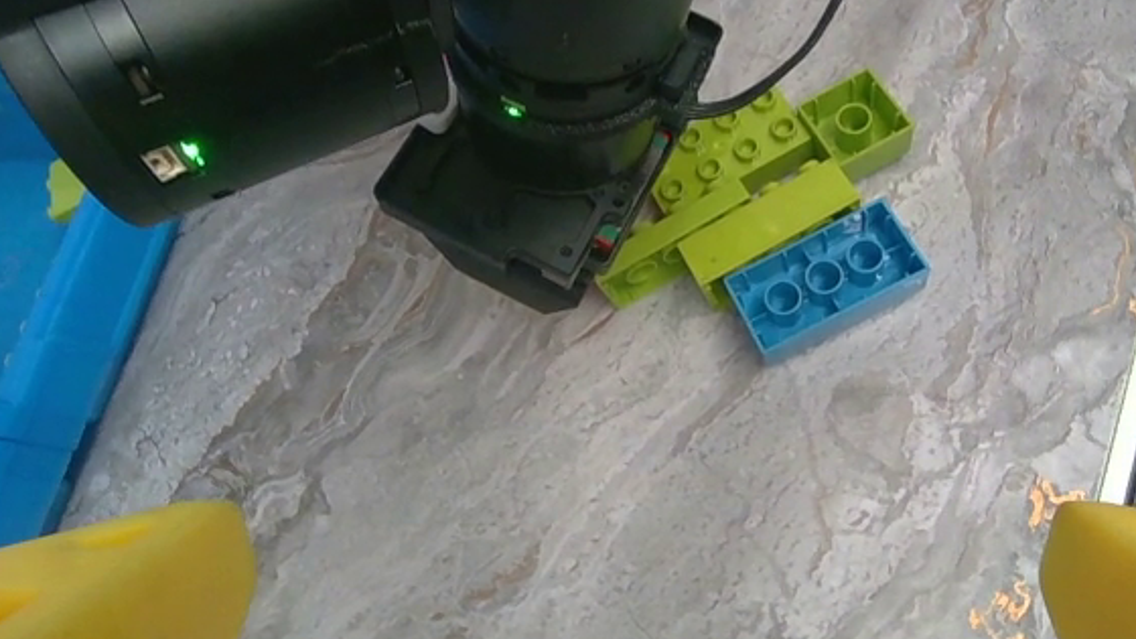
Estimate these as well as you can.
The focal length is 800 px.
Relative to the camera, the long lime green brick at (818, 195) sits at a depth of 11.0 inches.
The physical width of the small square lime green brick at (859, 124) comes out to 1.2 inches.
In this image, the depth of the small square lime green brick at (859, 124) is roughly 12.1 inches.
